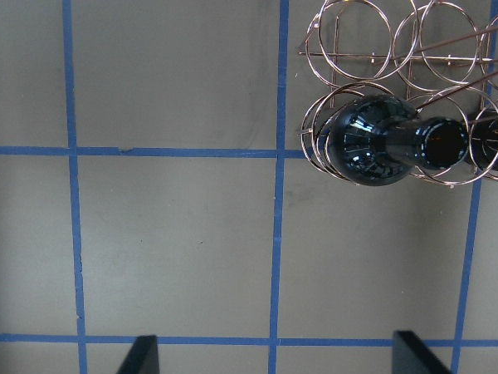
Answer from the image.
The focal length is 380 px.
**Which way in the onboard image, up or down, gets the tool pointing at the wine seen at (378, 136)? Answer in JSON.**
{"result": "up"}

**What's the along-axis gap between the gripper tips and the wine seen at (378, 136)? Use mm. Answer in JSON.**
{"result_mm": 111}

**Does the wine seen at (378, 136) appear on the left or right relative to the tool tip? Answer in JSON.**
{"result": "right"}

